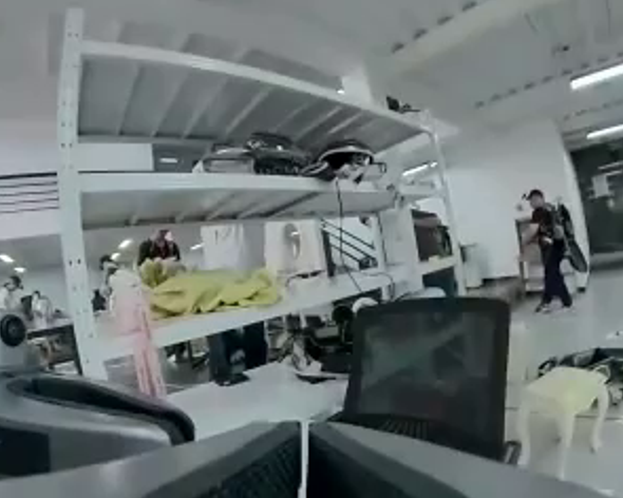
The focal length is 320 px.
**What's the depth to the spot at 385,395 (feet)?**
The range from the camera to the spot at 385,395 is 2.8 feet.

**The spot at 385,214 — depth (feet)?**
From where the picture was taken, the spot at 385,214 is about 7.7 feet away.

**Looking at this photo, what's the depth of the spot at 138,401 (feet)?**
The distance between the lens and the spot at 138,401 is 0.5 feet.

